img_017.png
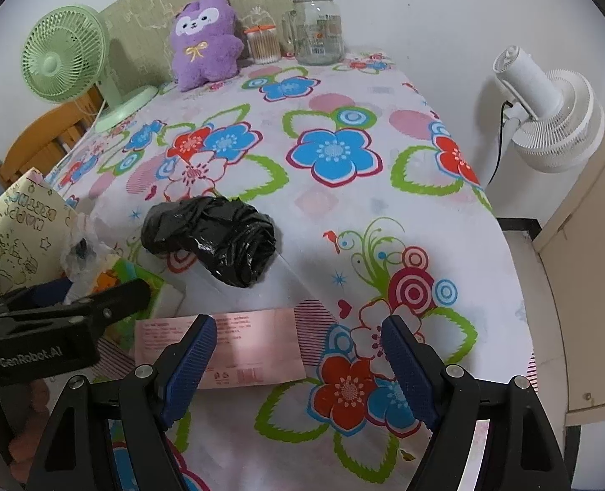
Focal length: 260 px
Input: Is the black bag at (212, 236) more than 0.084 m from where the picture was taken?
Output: yep
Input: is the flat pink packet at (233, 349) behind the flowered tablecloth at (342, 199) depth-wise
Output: nope
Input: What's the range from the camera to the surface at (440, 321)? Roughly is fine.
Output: 0.12 m
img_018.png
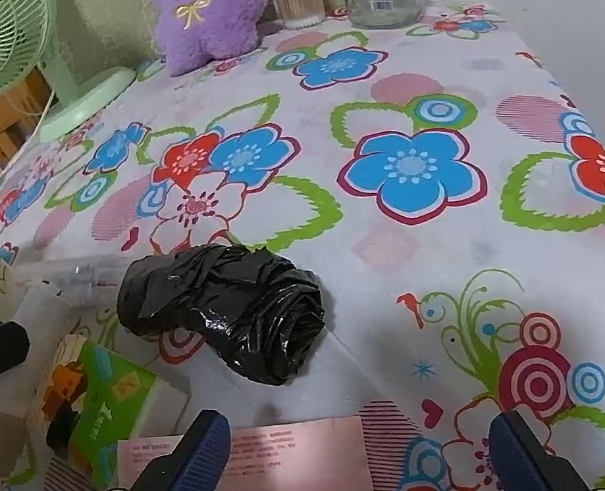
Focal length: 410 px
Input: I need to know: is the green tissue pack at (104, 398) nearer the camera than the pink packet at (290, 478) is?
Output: nope
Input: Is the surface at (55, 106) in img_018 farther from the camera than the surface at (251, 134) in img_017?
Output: yep
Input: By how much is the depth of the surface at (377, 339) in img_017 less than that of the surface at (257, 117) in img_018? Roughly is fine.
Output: 0.18 m
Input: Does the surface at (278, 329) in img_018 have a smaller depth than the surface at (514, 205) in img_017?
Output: yep
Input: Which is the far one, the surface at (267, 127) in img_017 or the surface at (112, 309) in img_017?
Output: the surface at (267, 127) in img_017
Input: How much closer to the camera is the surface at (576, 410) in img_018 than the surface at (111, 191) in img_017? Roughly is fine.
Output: 0.13 m
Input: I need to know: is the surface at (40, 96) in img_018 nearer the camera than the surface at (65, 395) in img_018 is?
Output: nope
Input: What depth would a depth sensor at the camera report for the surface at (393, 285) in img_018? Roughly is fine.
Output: 0.17 m
